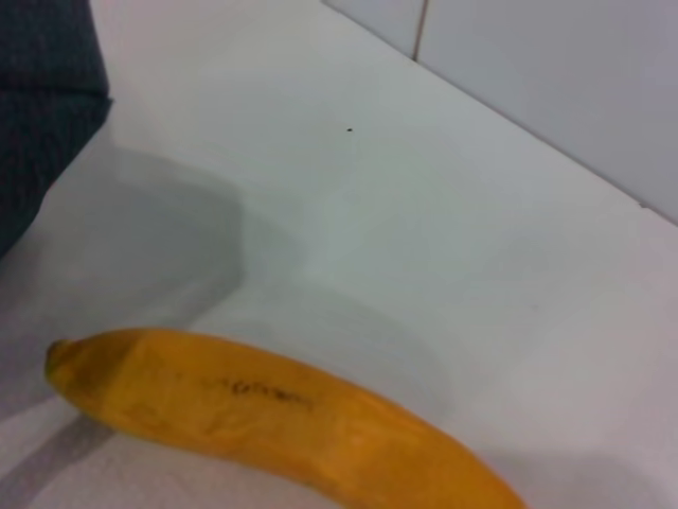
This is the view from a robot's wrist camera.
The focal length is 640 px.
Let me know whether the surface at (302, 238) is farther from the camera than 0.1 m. yes
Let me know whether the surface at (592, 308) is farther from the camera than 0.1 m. yes
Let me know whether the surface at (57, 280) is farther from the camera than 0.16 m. yes
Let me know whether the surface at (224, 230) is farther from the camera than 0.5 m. no
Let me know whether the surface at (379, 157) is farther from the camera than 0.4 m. no
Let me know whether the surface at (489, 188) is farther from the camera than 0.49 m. no
